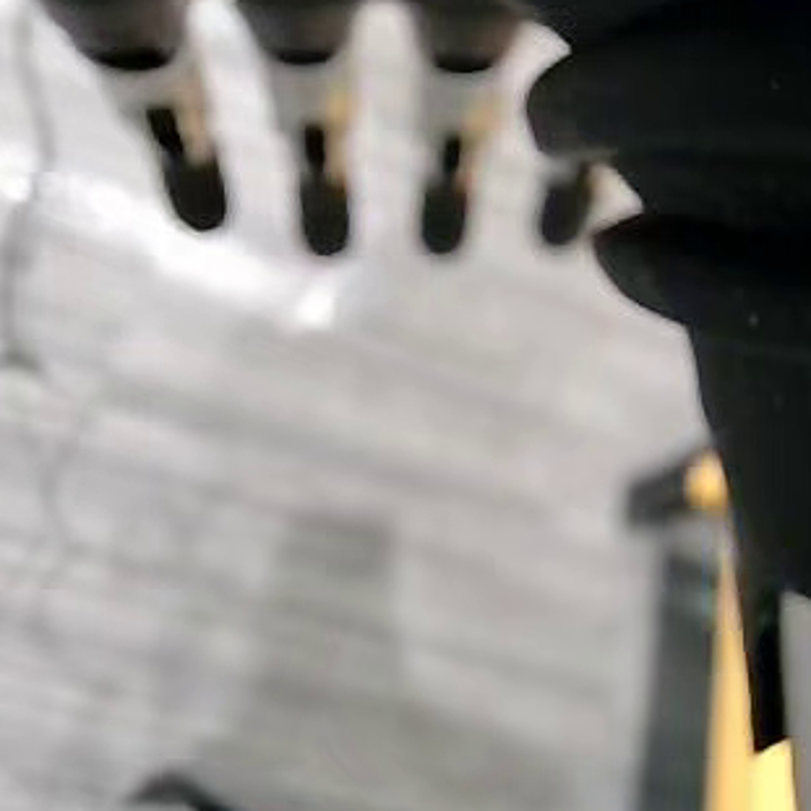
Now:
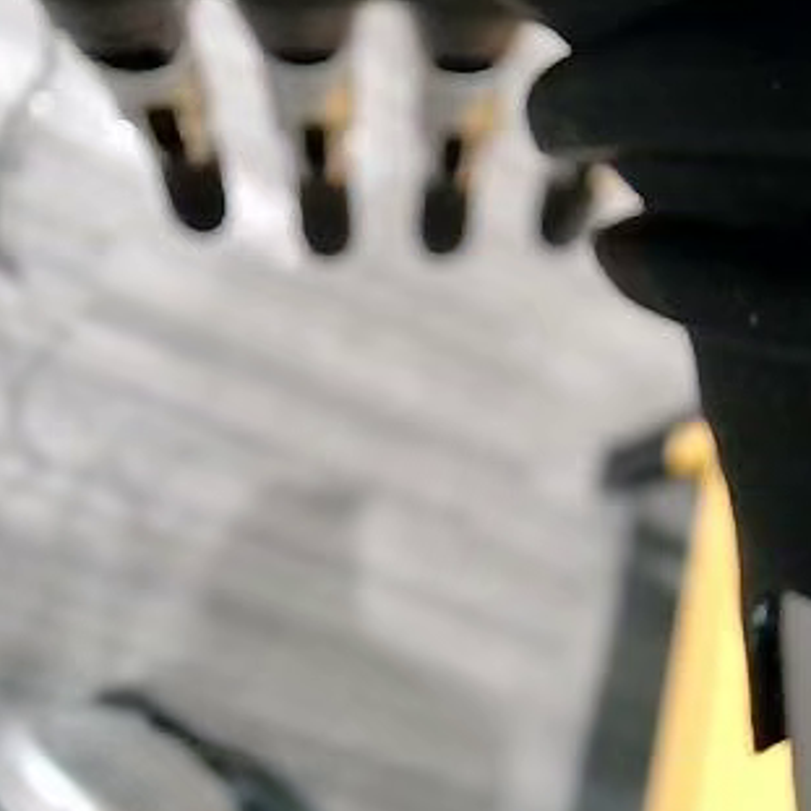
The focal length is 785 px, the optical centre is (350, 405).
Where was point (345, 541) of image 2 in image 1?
[376, 601]
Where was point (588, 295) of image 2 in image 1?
[595, 319]
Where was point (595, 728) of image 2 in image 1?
[646, 771]
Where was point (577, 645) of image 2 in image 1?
[619, 686]
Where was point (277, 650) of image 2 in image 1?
[318, 721]
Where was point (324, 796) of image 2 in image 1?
out of view
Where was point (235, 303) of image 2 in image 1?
[247, 374]
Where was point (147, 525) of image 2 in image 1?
[178, 606]
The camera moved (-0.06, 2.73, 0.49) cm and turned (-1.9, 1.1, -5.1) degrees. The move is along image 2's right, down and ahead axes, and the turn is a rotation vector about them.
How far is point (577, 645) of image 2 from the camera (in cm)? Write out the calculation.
Match in image 1: (619, 686)
Lens distortion: small
With the camera's turn undone = (619, 686) rotated by (1.9, -1.1, 5.1) degrees = (575, 677)
Disparity in y = 677 - 645 = 32 px
Pixels from centre = 677 - 405 = 272 px
Depth = (focal length * move down - pixels from centre * move ahead) / disparity = (785 * 2.73 - 272 * 0.49) / 32 = (2143.05 - 133.28) / 32 = 2009.77 / 32 = 62.8 cm
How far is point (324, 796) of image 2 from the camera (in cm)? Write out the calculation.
Match in image 1: out of view, so can't triangulate
Depth by eye ~ 54.4 cm
